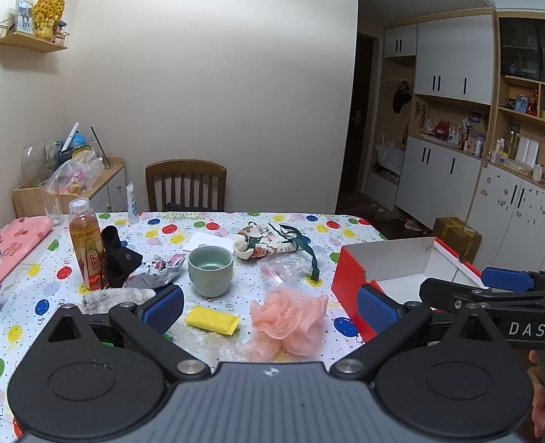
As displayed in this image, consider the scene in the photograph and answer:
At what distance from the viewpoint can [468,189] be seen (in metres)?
1.818

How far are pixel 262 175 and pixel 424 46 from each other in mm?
2272

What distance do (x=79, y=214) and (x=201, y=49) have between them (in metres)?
1.159

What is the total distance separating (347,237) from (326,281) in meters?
0.240

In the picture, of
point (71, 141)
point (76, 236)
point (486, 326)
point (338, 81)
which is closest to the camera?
point (486, 326)

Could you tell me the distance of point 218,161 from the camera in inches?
57.21

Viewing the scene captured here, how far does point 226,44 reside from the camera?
3.886 feet

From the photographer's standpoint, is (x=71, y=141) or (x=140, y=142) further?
(x=140, y=142)

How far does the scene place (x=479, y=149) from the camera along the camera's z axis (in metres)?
1.713

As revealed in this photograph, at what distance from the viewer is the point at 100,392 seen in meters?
0.042

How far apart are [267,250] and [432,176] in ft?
7.488

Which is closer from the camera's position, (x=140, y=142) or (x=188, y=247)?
(x=188, y=247)

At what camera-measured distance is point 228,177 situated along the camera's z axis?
1502 millimetres

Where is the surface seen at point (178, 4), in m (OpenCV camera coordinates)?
(-0.497, -1.151, 1.017)

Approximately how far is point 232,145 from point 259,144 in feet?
0.509

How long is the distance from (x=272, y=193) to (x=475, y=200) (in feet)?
5.491

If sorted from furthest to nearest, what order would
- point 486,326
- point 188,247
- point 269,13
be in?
point 269,13
point 188,247
point 486,326

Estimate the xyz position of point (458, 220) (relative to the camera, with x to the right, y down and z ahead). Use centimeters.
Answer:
(157.9, -0.8, 189.8)

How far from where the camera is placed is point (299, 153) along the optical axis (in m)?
1.539

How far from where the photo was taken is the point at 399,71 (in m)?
2.770

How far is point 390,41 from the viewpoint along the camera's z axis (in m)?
2.485

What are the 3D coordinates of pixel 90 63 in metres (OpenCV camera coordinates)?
(-0.982, -0.859, 1.021)
